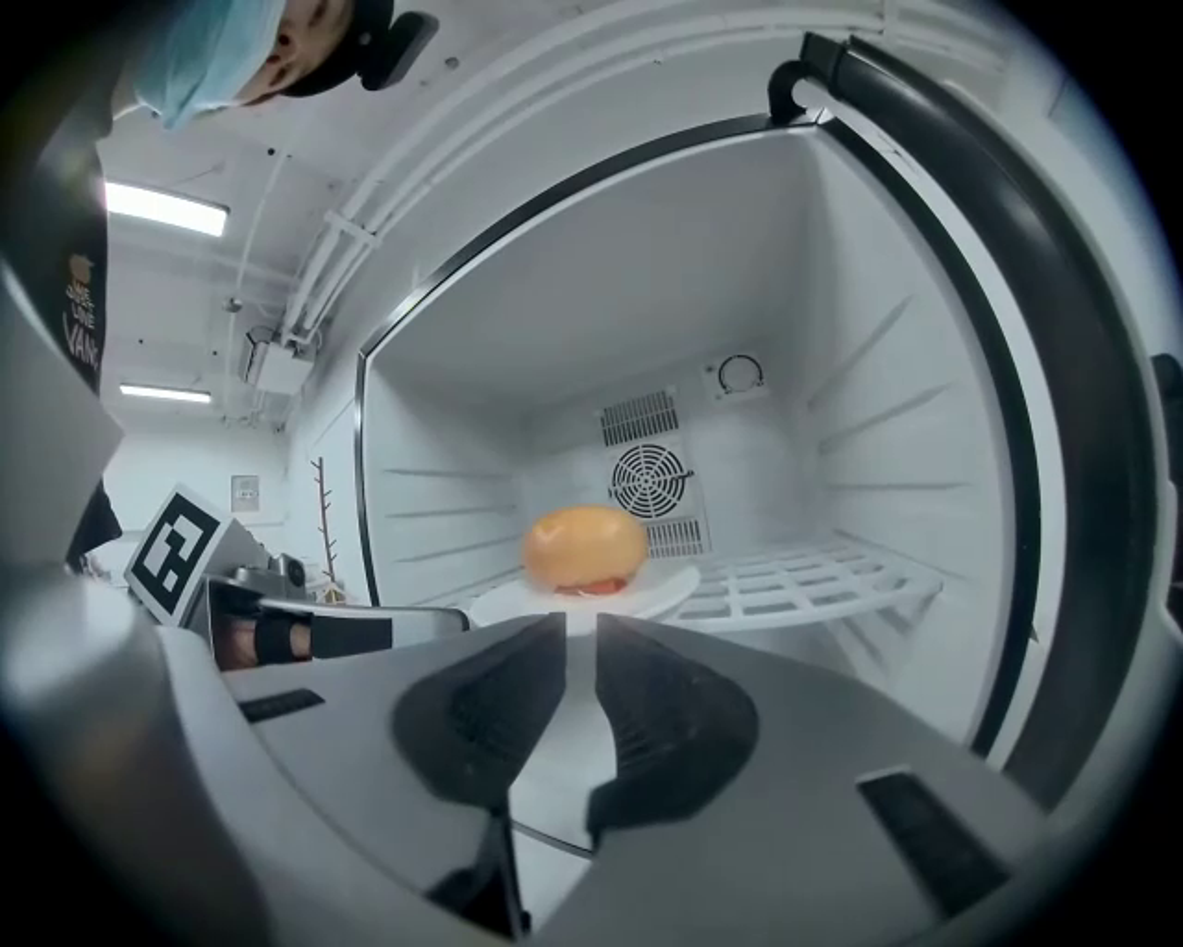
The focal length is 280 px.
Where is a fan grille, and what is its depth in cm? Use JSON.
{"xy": [647, 479], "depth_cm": 30.9}
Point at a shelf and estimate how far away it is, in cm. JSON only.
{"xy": [795, 585], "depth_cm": 13.7}
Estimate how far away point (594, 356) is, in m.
0.28
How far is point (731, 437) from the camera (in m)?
0.27
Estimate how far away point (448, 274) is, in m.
0.16
